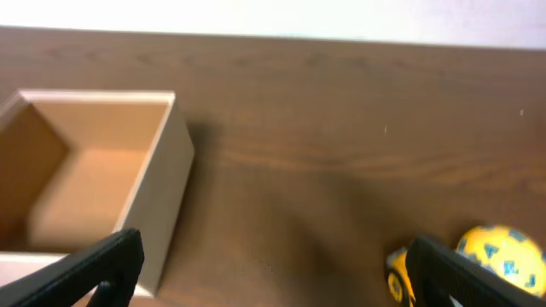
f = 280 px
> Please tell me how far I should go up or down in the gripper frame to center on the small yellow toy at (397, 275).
13.4cm down
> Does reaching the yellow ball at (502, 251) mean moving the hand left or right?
Right
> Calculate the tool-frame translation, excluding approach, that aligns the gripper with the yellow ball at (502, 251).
19.3cm right; 10.0cm down
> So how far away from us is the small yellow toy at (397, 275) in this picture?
Approx. 24.9cm
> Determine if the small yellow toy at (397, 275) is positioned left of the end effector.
Nope
